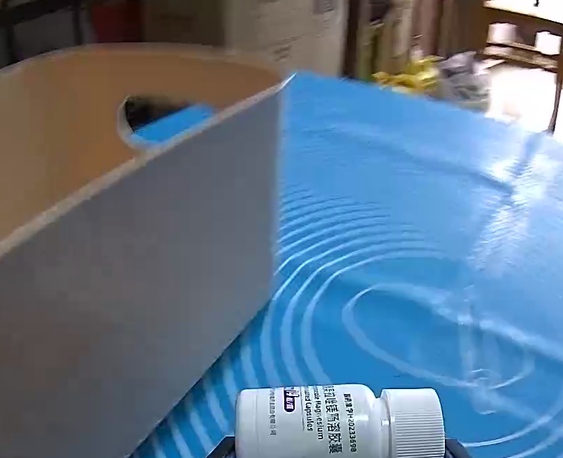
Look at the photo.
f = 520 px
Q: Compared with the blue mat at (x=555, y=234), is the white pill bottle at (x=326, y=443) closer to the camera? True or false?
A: True.
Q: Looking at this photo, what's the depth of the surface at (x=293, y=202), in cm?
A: 35.1
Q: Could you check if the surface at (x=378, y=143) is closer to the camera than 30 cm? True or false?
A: False.
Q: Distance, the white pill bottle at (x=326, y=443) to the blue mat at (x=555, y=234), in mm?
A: 271
